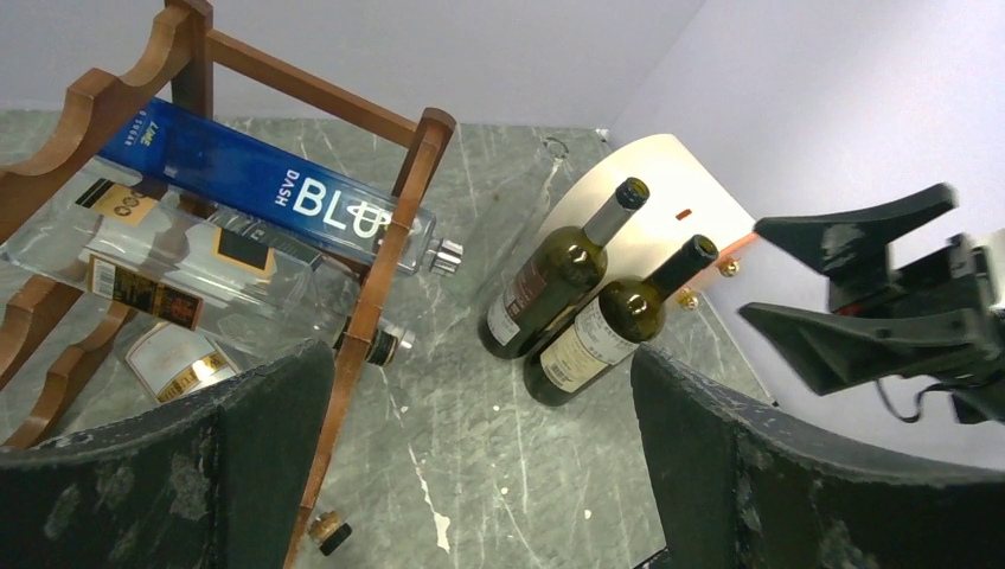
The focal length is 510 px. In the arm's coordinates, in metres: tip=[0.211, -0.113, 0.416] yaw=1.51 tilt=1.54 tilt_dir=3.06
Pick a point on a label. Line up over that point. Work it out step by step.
Label: pixel (588, 349)
Where the gripper would land: (299, 559)
Gap right in the image ~ 0.231 m
Gap up in the image ~ 0.198 m
Image right, in the arm's axes = (cos(yaw), sin(yaw)) = (cos(1.51), sin(1.51)) = (0.061, 0.998)
Image up, in the arm's axes = (-sin(yaw), cos(yaw)) = (-0.998, 0.061)
Move = gap right * image right + gap up * image up = 0.231 * (0.061, 0.998) + 0.198 * (-0.998, 0.061) = (-0.184, 0.243) m
Target = tip + move = (0.211, -0.113) + (-0.184, 0.243) = (0.027, 0.130) m
Distance to move = sqrt((-0.184)**2 + 0.243**2) = 0.305 m
Lined up before the move (within 0.02 m)? 0.305 >= 0.02, so no
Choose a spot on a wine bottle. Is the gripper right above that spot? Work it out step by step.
Wine bottle: pixel (619, 320)
Where the gripper would land: (299, 559)
Gap right in the image ~ 0.234 m
Gap up in the image ~ 0.204 m
Image right, in the arm's axes = (cos(yaw), sin(yaw)) = (cos(1.51), sin(1.51)) = (0.061, 0.998)
Image up, in the arm's axes = (-sin(yaw), cos(yaw)) = (-0.998, 0.061)
Move = gap right * image right + gap up * image up = 0.234 * (0.061, 0.998) + 0.204 * (-0.998, 0.061) = (-0.189, 0.246) m
Target = tip + move = (0.211, -0.113) + (-0.189, 0.246) = (0.022, 0.133) m
Distance to move = sqrt((-0.189)**2 + 0.246**2) = 0.310 m
Lined up (within 0.02 m)? 0.310 >= 0.02, so no
